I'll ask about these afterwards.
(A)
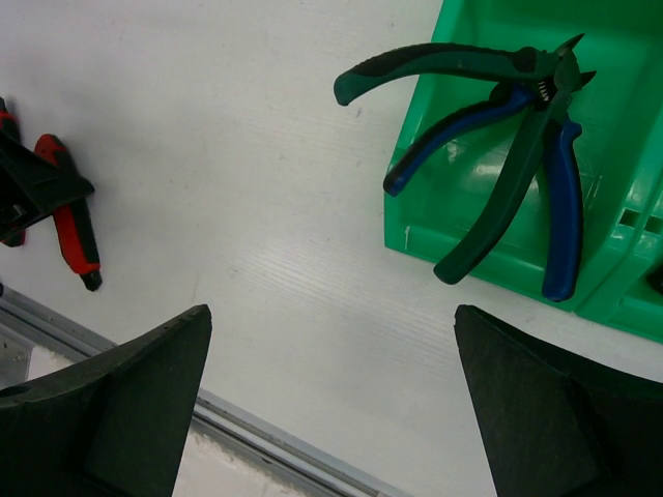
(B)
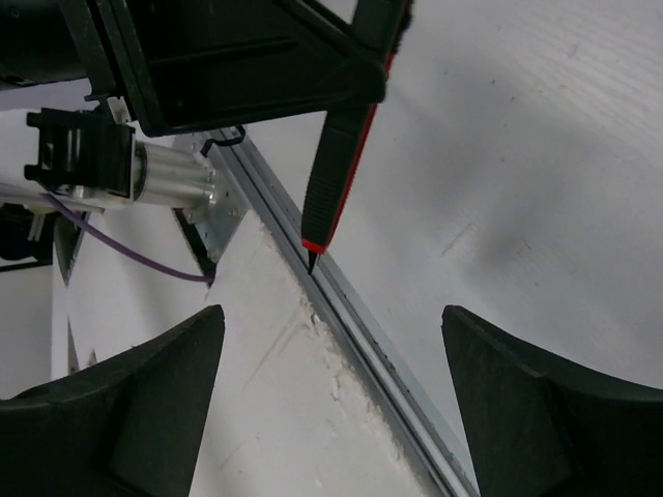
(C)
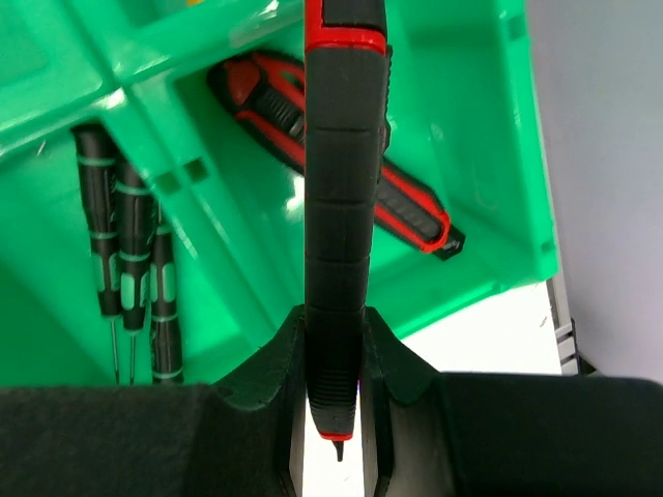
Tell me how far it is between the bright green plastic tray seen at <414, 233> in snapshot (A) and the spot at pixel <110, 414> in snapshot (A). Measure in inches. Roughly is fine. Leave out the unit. 8
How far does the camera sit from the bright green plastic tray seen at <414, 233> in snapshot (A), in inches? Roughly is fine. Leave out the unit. 10
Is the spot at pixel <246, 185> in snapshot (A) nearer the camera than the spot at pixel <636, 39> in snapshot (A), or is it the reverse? spot at pixel <636, 39> in snapshot (A)
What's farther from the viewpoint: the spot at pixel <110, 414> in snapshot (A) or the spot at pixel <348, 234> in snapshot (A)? spot at pixel <348, 234> in snapshot (A)
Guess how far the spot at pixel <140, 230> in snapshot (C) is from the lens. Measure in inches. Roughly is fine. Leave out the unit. 7
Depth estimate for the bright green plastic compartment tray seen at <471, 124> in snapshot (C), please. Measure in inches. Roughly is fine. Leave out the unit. 7
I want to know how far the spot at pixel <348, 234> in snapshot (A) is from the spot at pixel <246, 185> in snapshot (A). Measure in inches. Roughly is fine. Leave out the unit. 4
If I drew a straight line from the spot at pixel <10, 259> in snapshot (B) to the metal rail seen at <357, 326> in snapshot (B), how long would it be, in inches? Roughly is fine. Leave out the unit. 65
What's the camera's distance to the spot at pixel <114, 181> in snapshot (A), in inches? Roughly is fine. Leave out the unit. 15
